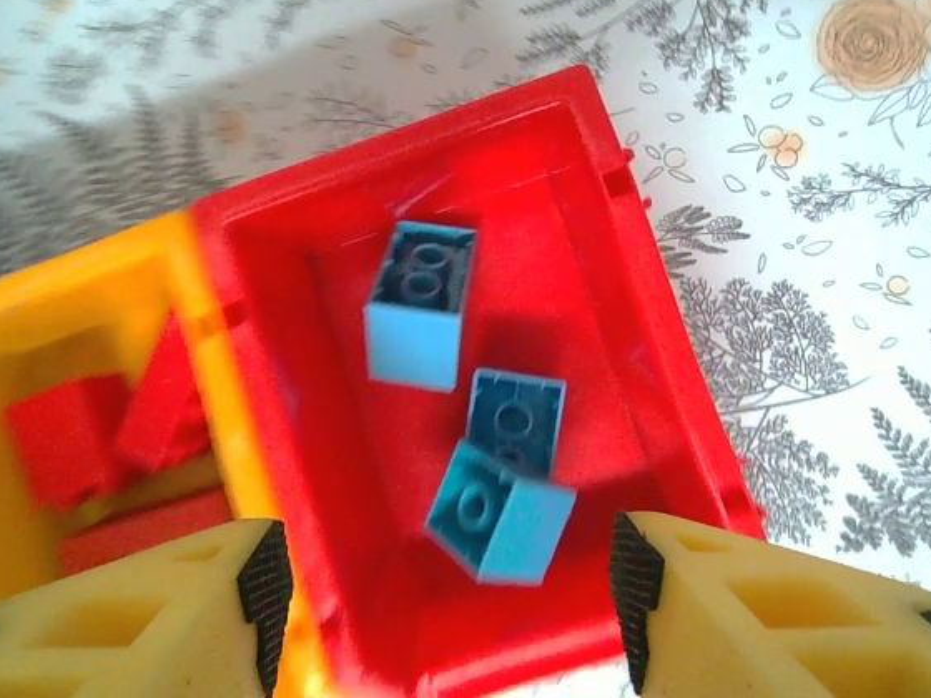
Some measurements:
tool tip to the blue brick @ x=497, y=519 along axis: 0.086 m
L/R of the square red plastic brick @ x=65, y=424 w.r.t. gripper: Left
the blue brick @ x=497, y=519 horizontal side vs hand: Right
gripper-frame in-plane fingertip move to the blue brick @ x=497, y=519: 0.017 m to the right, 0.077 m down
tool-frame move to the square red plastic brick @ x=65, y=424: 0.135 m to the left, 0.066 m down, 0.121 m forward
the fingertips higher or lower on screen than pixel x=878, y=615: Higher
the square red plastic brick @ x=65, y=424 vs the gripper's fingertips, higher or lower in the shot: Higher
